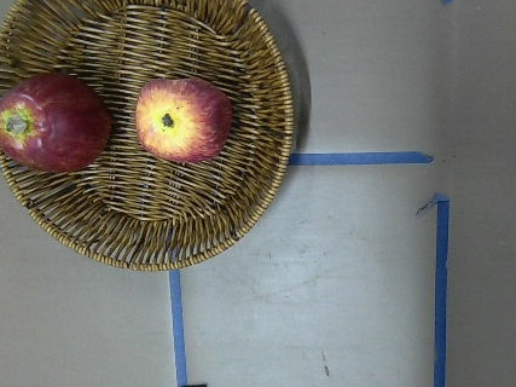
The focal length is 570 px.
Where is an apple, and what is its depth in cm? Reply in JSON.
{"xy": [50, 123], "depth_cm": 40.8}
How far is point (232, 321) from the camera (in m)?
0.51
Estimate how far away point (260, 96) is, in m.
0.46
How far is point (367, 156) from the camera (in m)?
0.47
